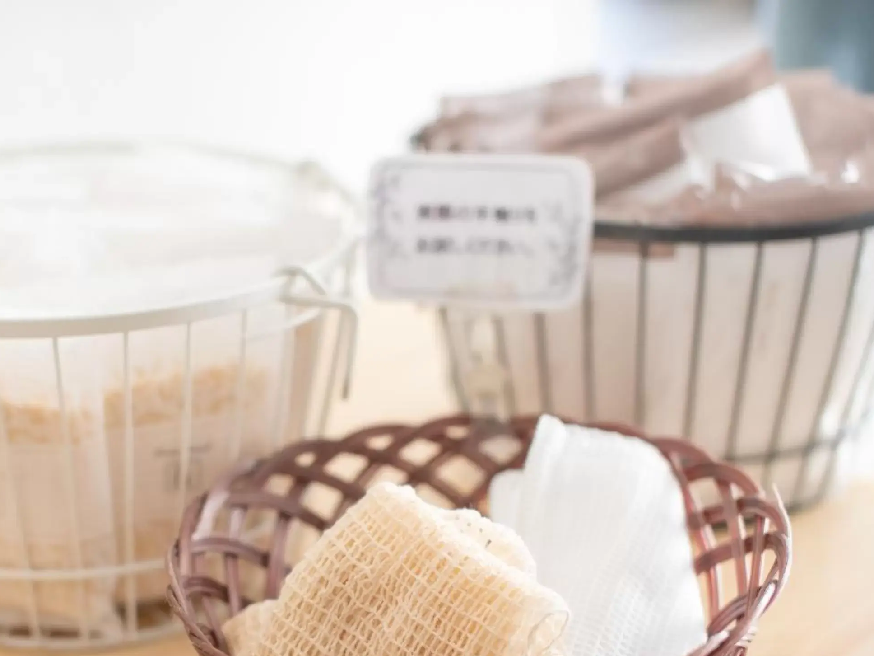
**Question:** Of the black wire basket at (728, 336) and the beige mesh cloth, which lies nearer to the camera?
**Answer:** The beige mesh cloth

**Question:** Of the point at (289, 120) and the folded towel, which lies nearer to the camera?
**Answer:** The folded towel

**Question:** The white wire basket at (51, 382): more than 30 centimetres from the lens or not? Write 1 for yes and 0 for no.
**Answer:** 1

**Question:** For the log: distance between the white wire basket at (51, 382) and the black wire basket at (728, 336)?
**Answer:** 29.4 centimetres

**Question:** From this vantage point, how far off is the point at (442, 589)?
**Answer:** 66.9 centimetres

**Question:** What's the z-distance of the point at (376, 30) from the camera?
**Answer:** 111.1 centimetres

**Question:** What's the depth to the point at (31, 41)?
**Answer:** 94.5 centimetres

